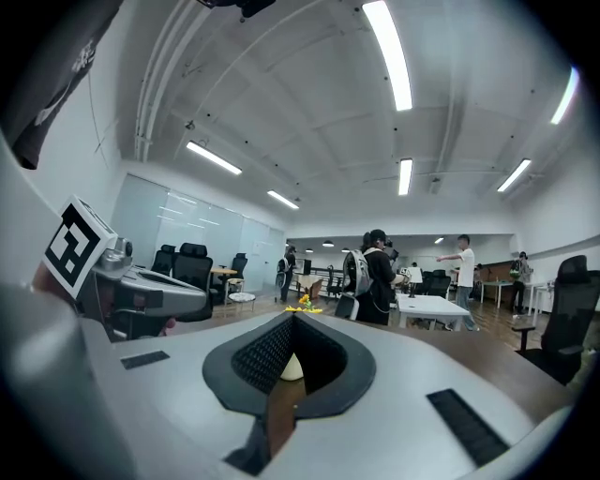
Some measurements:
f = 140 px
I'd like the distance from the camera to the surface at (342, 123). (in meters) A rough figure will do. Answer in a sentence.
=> The surface at (342, 123) is at a depth of 2.14 m.
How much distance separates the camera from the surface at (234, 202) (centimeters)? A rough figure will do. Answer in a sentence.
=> The surface at (234, 202) sits 377 cm from the camera.
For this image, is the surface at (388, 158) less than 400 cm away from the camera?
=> yes
